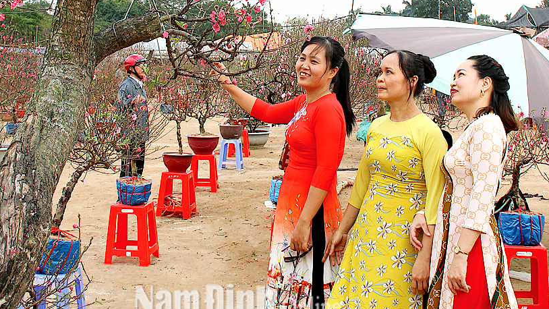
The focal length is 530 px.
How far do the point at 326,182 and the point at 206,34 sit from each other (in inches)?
32.3

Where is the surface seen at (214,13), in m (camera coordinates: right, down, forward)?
(-0.25, -0.59, 2.22)

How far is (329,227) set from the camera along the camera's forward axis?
8.36ft

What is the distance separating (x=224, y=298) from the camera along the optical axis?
383 cm

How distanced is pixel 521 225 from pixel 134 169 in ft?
12.4

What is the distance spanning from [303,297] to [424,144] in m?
0.93

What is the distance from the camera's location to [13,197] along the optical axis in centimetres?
197

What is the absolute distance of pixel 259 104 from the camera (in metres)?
2.86

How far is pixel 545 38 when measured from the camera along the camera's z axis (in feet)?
53.7

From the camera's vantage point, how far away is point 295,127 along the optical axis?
2.49 meters

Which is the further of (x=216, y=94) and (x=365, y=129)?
(x=216, y=94)

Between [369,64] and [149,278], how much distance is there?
6.42 metres

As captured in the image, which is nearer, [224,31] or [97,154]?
[224,31]

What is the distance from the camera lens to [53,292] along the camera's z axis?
2.03m

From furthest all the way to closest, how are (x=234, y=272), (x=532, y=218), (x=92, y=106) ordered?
1. (x=92, y=106)
2. (x=234, y=272)
3. (x=532, y=218)

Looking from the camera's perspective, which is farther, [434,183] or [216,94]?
[216,94]

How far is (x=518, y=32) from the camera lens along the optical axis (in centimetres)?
455

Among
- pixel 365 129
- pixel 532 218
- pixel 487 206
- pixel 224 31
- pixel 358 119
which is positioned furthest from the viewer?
pixel 358 119

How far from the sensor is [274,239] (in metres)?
2.56

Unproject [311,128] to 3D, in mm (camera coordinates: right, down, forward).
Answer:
(172, -119, 2410)

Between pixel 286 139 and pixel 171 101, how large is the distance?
841cm

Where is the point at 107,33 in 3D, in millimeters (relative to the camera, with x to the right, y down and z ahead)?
(-670, -486, 2135)

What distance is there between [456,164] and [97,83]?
9.96 m
